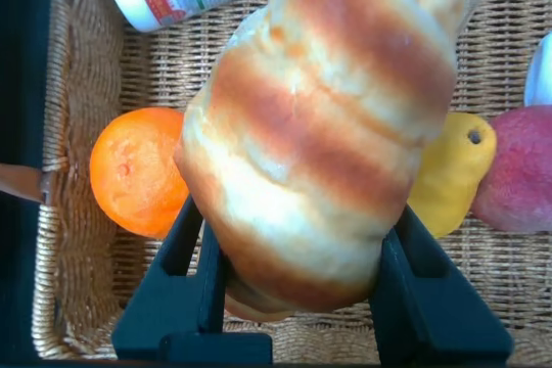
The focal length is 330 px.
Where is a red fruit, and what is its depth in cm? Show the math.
Location: (537, 187)
Endpoints: (533, 106), (533, 231)
Size in the image = 231 - 106 = 125 px
Actual size: about 6.4 cm
Depth = focal length * actual size / size in the image = 330 * 6.4 / 125 = 16.9 cm
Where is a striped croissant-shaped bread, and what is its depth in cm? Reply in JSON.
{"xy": [316, 111], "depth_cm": 6.9}
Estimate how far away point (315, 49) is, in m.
0.067
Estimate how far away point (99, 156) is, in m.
0.161
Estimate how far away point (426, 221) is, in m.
0.162
